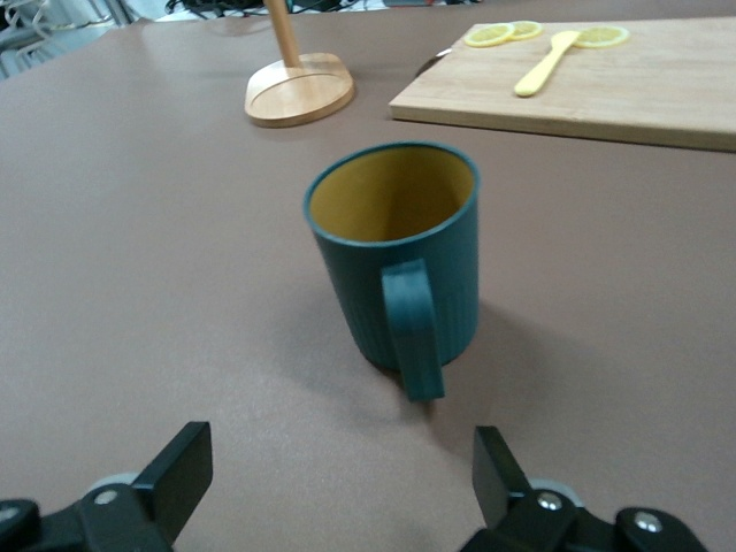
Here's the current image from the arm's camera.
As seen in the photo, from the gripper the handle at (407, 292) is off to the right.
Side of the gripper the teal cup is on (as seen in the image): right
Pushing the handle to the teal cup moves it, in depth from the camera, farther
